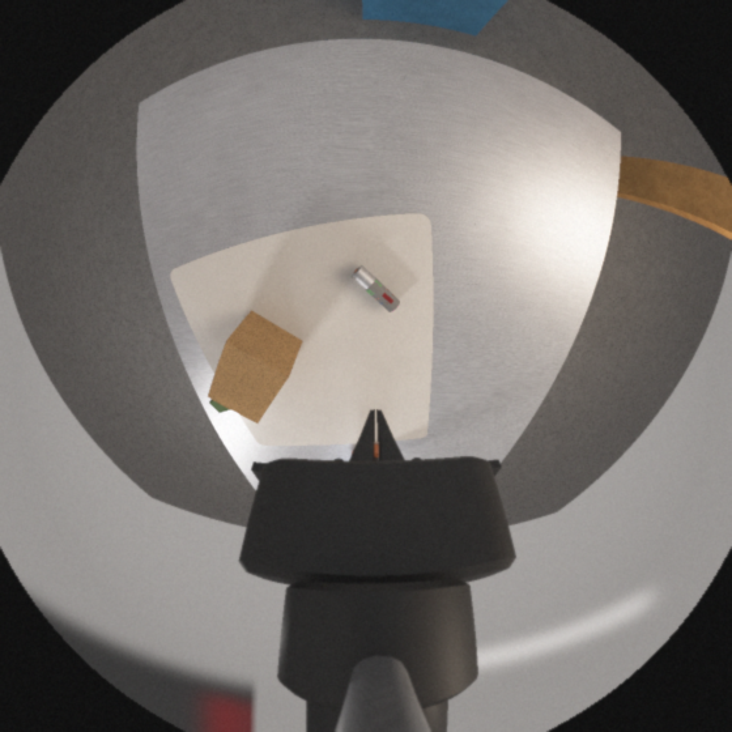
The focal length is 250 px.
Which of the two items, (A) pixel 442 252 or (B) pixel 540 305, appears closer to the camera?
(A) pixel 442 252

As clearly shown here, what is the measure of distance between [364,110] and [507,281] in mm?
296

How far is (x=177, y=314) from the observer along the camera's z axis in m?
0.34

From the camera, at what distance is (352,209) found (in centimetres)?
26.3

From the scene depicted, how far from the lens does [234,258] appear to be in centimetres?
29.4

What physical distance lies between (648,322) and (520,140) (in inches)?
88.64

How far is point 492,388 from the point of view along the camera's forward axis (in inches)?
17.19

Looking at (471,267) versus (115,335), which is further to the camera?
(115,335)

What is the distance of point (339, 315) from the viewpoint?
352 millimetres

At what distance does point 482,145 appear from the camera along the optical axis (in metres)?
0.20

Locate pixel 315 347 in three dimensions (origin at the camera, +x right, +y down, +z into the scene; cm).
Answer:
(-7.7, -2.9, 38.4)

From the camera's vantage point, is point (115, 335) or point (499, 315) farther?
point (115, 335)

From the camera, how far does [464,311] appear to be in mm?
344

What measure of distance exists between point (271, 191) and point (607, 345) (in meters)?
2.12

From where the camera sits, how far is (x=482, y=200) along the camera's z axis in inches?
9.70

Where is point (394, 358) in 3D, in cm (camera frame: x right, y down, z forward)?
(4.4, -1.1, 39.6)

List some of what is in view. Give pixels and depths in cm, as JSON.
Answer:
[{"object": "box", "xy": [254, 366], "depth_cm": 29.9}, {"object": "battery", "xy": [375, 288], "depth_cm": 30.5}]

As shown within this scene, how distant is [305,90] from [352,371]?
0.42 metres
